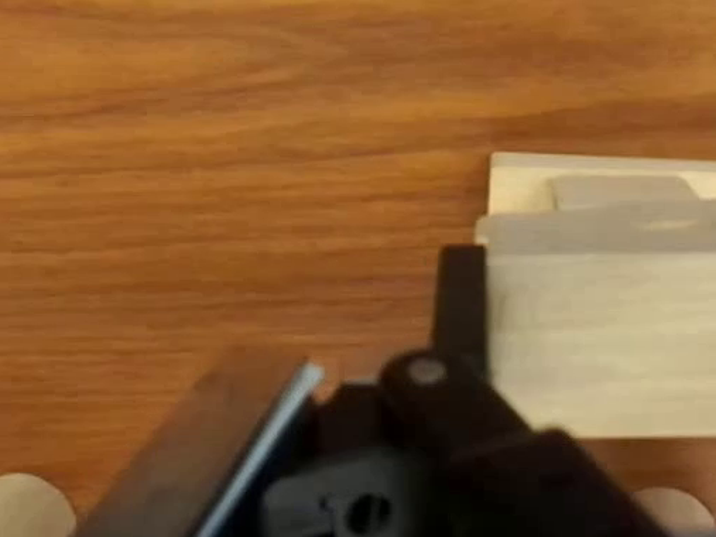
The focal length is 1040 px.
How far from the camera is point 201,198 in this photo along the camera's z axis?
0.879 ft

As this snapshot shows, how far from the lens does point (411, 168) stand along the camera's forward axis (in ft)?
0.84

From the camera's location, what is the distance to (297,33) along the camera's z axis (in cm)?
25.1

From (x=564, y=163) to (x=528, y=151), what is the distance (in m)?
0.01

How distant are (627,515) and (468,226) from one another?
0.17 meters

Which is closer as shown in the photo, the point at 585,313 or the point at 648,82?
the point at 585,313

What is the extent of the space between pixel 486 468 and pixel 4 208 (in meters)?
0.21

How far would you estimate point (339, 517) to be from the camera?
0.12 meters

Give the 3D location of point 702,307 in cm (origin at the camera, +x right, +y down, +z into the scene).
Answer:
(5.1, 0.6, 14.8)

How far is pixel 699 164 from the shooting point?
236 millimetres

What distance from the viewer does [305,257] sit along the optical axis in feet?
0.88

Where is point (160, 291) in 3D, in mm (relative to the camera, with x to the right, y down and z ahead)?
(-50, 5, 277)

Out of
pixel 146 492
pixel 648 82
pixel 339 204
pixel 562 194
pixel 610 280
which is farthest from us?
pixel 339 204

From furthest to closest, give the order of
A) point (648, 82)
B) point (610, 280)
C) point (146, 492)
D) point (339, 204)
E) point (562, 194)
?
point (339, 204) → point (648, 82) → point (562, 194) → point (610, 280) → point (146, 492)

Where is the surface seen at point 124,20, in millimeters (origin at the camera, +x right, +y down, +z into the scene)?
(-55, -60, 258)

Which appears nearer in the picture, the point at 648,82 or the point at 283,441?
the point at 283,441

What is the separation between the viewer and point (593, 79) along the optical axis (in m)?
0.24

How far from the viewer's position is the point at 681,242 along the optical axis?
154 mm

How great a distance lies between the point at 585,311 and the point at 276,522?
59 millimetres

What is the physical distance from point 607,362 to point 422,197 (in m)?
0.11

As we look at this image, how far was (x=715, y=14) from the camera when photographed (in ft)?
0.76
